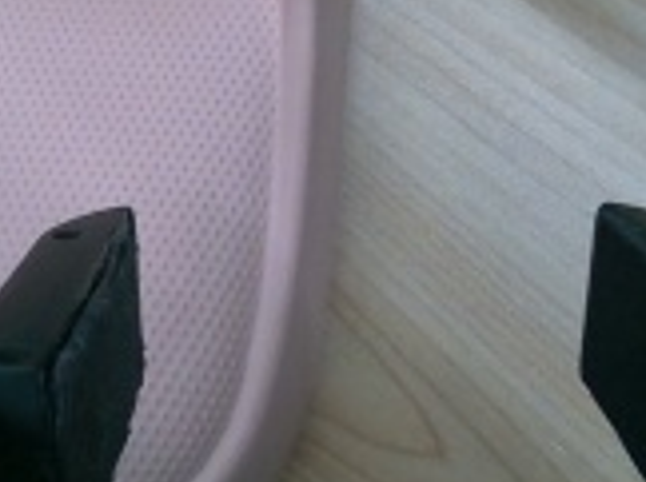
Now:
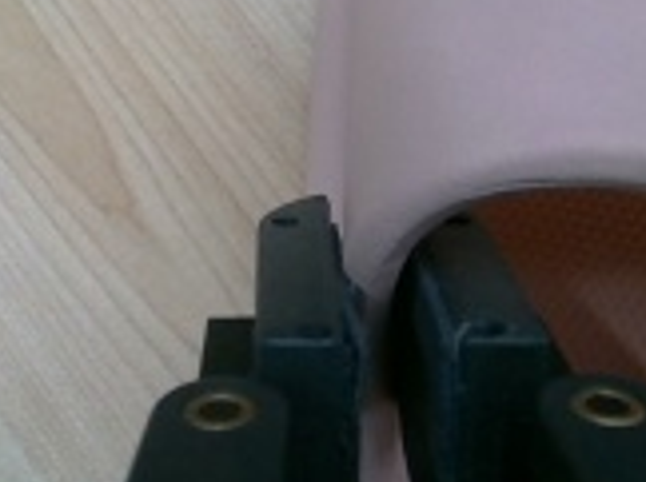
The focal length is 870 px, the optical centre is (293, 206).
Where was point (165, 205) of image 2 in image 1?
out of view
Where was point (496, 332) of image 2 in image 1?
on the gripper
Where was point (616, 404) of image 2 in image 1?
on the gripper
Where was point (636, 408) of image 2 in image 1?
on the gripper
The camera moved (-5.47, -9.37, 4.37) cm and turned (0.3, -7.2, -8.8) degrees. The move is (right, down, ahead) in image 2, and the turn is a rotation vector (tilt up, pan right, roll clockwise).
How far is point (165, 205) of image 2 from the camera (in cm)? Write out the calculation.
In image 1: out of view, so can't triangulate
Depth by eye ≈ 15.6 cm
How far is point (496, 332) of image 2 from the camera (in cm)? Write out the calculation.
In image 1: it moves with the camera, so can't triangulate
Depth by eye ≈ 7.5 cm
